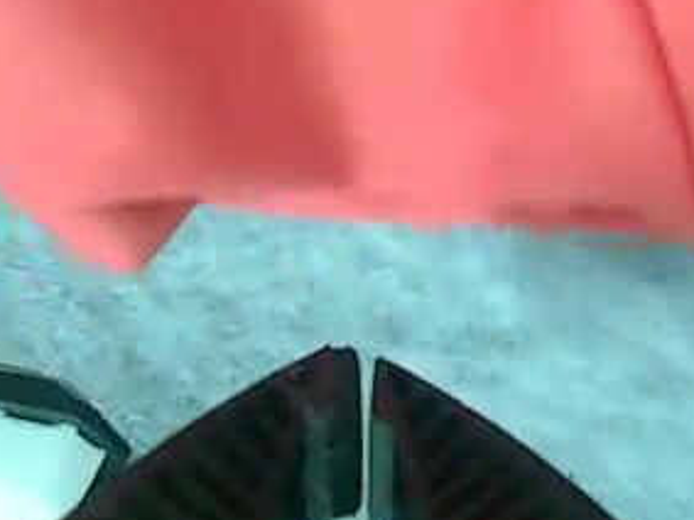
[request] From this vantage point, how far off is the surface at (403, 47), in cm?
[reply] About 11.7 cm.
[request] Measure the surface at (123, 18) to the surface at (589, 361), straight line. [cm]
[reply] About 7.5 cm.
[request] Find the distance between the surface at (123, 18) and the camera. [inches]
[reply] About 4.8 in.
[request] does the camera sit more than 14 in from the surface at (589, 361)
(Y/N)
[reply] N.
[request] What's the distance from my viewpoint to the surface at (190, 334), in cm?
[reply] About 17.7 cm.
